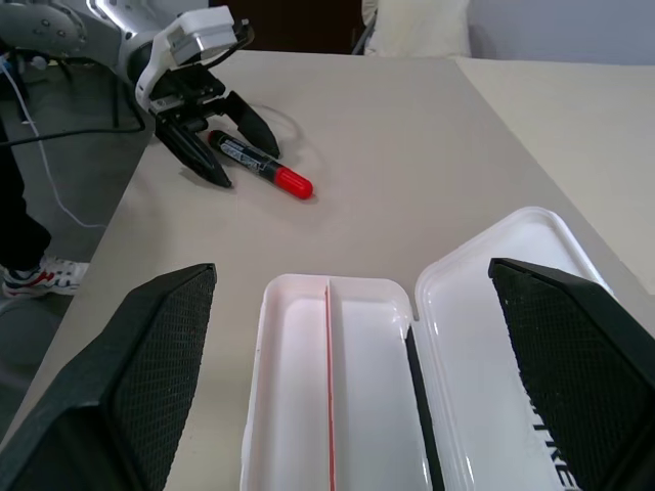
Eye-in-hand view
Check if the surface at column 529, row 365 is closer to camera than the surface at column 636, row 287. (yes/no)
Yes
Tell me the distance from the viewpoint to the surface at column 290, row 273. Answer in a sentence.
It's about 29.8 centimetres away.
How far does the camera sit from the surface at column 158, row 291? Tell me briefly.
Estimated at 7.5 centimetres.
Tell me the distance from the viewpoint to the surface at column 580, row 409. Tell me briefly.
Looks like 6.8 centimetres.
Depth of the surface at column 651, row 283 from the viewer? Tell me briefly.
Somewhere near 32.3 centimetres.
What is the distance between the camera and the surface at column 157, row 151? Tell me briefly.
39.8 centimetres.
